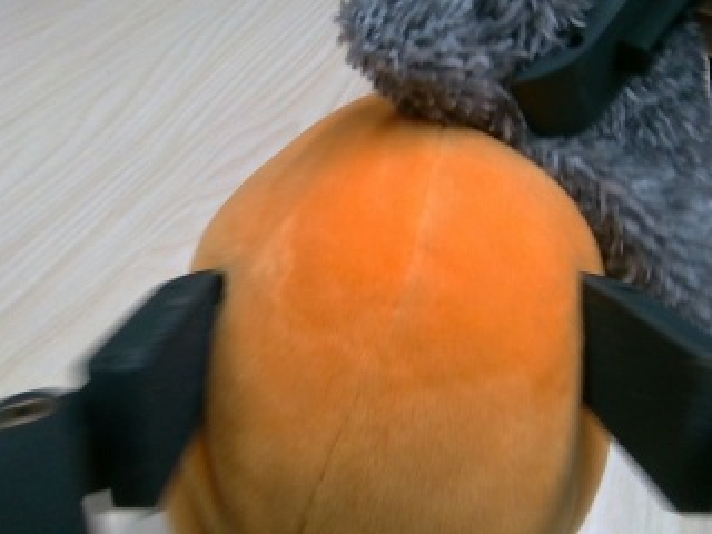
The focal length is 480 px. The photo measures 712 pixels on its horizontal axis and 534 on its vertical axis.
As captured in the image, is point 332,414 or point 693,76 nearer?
point 332,414

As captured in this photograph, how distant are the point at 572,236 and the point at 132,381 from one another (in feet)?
0.243

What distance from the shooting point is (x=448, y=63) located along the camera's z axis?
8.7 centimetres

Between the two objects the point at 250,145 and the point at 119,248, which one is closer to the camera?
the point at 119,248

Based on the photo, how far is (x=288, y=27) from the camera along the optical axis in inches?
14.79

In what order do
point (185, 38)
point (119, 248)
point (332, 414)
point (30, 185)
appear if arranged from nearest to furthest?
1. point (332, 414)
2. point (119, 248)
3. point (30, 185)
4. point (185, 38)

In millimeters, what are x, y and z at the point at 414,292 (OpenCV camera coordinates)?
(9, 4, 75)

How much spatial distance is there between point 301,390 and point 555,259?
48 millimetres

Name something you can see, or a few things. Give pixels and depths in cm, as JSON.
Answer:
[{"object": "ball", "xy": [401, 301], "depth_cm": 7.5}]

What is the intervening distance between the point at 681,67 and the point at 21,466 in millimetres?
130

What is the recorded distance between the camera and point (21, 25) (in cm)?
37.8

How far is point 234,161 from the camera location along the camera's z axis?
0.892 feet

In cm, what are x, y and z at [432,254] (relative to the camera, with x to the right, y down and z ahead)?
(1.2, -0.2, 7.7)

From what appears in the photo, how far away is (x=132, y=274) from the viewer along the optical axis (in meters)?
0.221

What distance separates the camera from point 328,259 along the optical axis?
78mm

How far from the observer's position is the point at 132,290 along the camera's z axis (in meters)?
0.215

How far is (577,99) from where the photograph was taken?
0.293 ft

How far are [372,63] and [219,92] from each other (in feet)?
0.840
